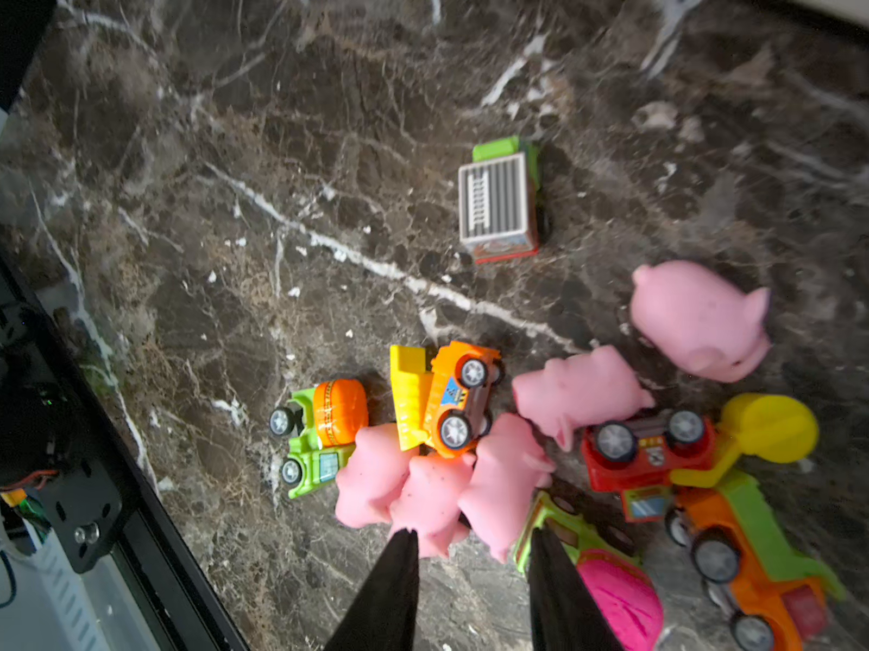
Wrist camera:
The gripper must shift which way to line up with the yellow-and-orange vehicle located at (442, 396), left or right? Left.
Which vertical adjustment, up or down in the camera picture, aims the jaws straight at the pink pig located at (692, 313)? Up.
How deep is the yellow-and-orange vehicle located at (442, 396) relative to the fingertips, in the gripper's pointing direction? ~6.0 centimetres.
